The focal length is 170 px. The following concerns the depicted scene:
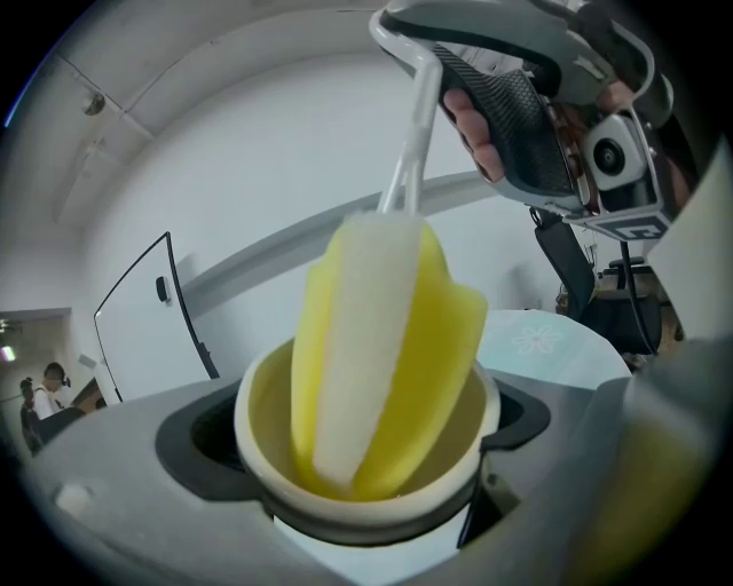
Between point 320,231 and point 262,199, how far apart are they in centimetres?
37.6

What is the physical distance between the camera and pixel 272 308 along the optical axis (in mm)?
962

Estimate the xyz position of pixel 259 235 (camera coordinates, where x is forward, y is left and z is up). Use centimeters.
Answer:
(80.7, 56.6, 28.1)

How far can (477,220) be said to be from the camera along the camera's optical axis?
44.58 inches

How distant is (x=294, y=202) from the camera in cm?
83.2

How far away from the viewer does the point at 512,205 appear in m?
1.196

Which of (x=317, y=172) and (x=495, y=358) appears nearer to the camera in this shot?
(x=495, y=358)

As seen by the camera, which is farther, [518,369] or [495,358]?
[495,358]

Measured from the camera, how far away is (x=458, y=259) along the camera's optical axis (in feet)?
3.611

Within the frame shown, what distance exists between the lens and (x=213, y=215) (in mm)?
767

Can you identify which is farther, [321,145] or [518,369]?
[321,145]

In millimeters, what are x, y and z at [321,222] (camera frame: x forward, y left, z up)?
(963, 268, 388)

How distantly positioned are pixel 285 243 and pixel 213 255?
42.5 centimetres

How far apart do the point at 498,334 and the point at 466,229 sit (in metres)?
0.857

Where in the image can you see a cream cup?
[265,452]

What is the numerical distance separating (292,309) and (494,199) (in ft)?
5.746

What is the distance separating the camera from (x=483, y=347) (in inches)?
20.90

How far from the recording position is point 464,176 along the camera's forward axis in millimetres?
1054
